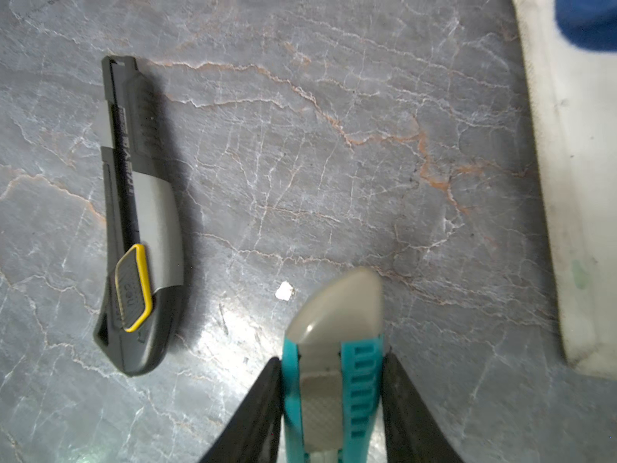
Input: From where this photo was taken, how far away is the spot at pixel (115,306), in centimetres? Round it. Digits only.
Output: 13
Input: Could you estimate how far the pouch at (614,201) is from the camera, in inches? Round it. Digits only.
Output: 4
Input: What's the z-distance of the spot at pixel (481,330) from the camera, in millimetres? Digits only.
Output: 118
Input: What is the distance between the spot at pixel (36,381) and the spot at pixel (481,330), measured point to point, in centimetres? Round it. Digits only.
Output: 23
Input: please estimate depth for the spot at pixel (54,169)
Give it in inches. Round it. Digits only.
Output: 6
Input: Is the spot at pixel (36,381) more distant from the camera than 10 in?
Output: no
